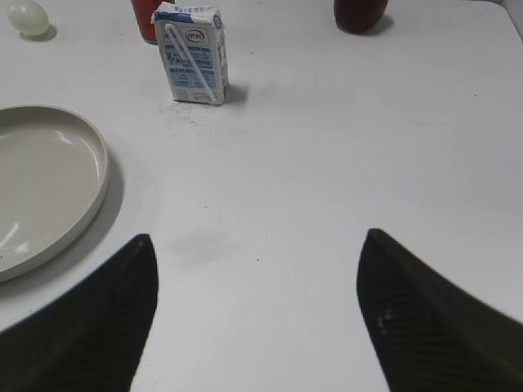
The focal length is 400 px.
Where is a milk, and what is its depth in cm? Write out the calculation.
Pixel: (192, 55)
Opposite edges: (160, 56), (225, 51)
Size in pixels = sqrt((225 - 160)^2 + (56 - 51)^2) = 65 px
True size ≈ 6.9 cm
Depth = focal length * true size / size in pixels = 400 * 6.9 / 65 = 42.5 cm
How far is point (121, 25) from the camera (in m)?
0.609
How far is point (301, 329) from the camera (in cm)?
32.1
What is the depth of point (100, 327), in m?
0.080
